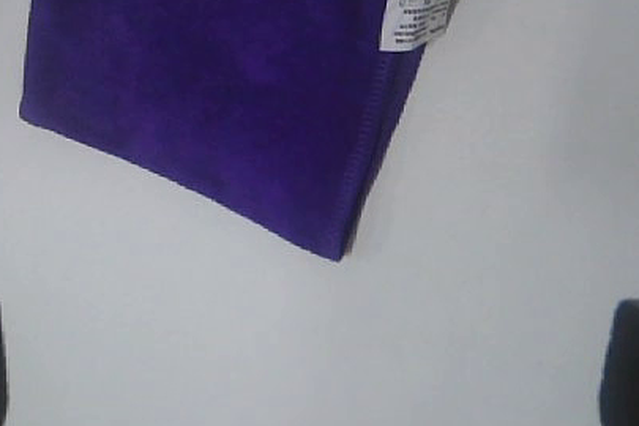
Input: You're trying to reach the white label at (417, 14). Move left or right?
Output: right
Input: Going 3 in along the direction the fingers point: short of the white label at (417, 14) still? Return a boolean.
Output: true
